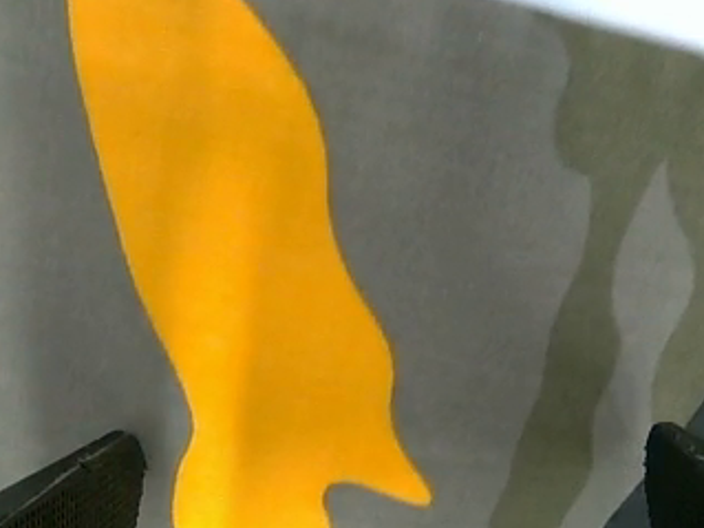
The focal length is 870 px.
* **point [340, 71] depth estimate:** 14.2 cm.
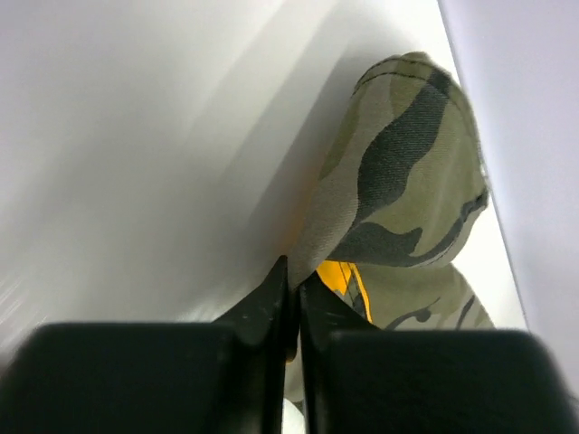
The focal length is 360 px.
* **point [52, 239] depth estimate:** 9.7 cm.
